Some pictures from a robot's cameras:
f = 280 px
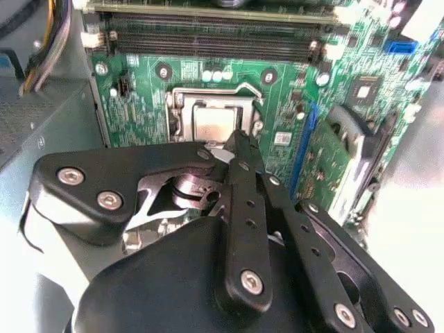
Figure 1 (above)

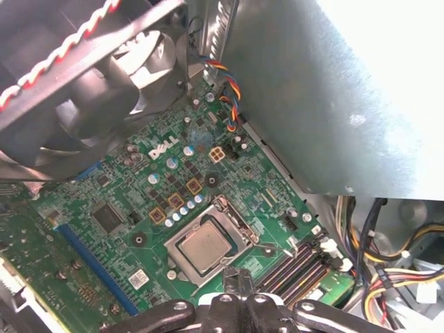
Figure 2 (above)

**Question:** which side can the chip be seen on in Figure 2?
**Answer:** left

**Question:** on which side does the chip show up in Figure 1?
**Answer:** right

